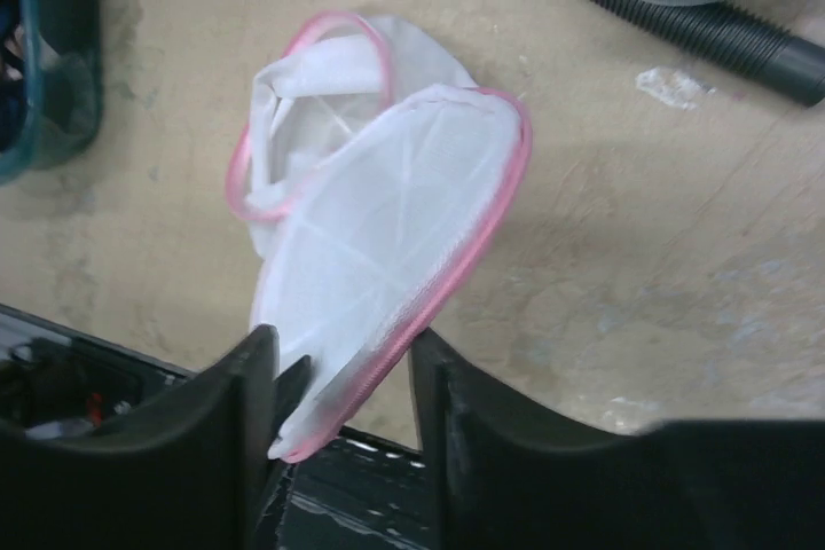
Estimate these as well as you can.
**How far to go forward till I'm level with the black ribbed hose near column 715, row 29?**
15.6 centimetres

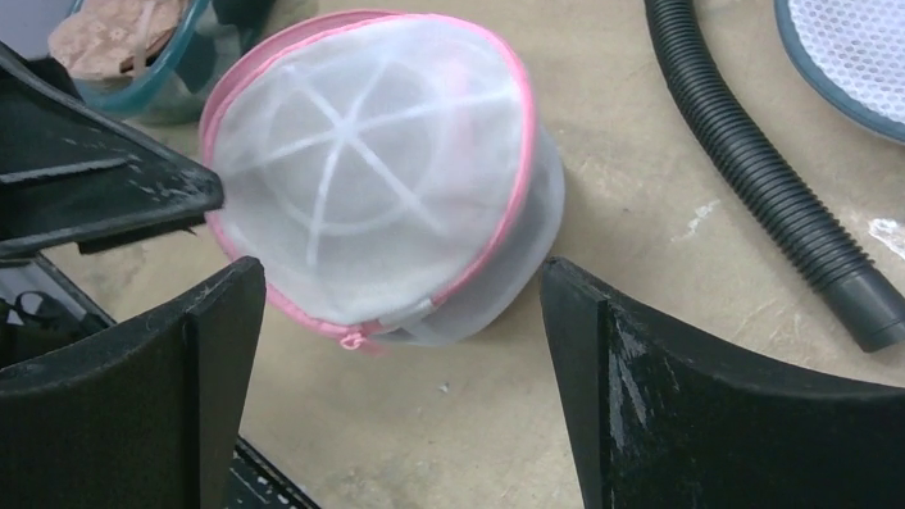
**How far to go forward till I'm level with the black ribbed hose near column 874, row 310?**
2.0 centimetres

